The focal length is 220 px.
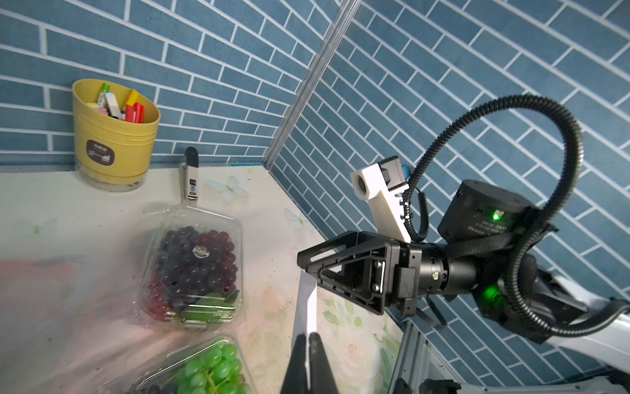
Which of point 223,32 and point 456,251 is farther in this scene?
point 223,32

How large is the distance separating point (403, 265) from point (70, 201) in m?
0.53

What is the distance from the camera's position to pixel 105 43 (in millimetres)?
360

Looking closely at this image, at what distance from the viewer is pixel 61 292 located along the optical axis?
29.9cm

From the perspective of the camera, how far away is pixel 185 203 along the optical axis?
0.51 meters

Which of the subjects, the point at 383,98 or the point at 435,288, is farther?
the point at 383,98

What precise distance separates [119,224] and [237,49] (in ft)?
1.41

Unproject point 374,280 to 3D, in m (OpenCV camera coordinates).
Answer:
(0.062, 0.061, 0.206)

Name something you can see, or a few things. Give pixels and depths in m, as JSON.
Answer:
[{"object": "sticker", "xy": [201, 251], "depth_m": 0.360}]

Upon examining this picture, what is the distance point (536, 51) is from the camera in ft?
1.53

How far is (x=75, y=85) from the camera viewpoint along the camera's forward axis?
35.3 cm

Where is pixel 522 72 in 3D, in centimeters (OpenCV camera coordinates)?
(46.8, -28.4, 48.2)

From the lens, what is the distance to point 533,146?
491mm

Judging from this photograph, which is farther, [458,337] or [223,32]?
[458,337]

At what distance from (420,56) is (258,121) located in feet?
1.61

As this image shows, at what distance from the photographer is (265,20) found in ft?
1.68

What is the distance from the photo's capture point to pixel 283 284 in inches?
20.41

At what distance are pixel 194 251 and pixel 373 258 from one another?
28.5 cm
